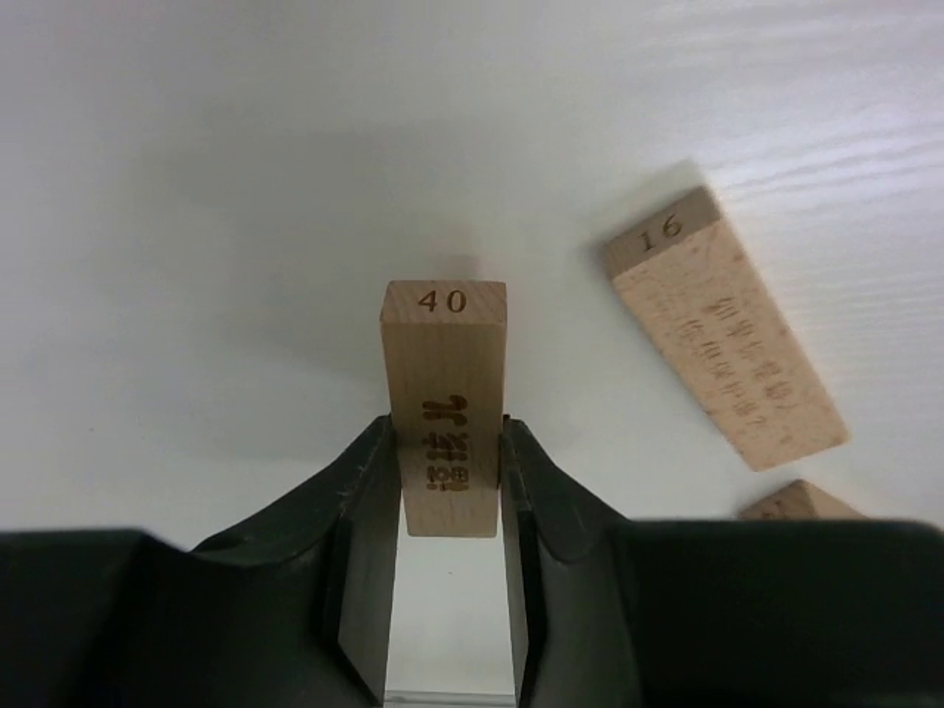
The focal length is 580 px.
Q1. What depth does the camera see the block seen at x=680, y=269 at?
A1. 113 mm

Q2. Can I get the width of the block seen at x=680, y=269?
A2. 24 mm

